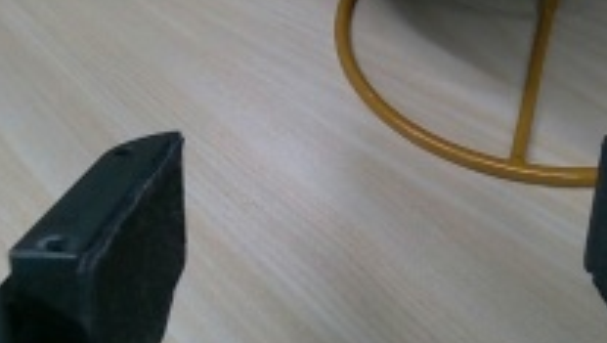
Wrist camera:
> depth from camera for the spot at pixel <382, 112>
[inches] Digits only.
8.4
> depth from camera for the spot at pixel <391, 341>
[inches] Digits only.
6.6
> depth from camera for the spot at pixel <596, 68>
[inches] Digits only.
8.4
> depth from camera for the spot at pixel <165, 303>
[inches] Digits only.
3.6
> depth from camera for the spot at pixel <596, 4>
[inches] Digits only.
9.2
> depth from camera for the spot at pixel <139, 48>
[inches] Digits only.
10.1
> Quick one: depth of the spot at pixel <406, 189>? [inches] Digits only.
7.7
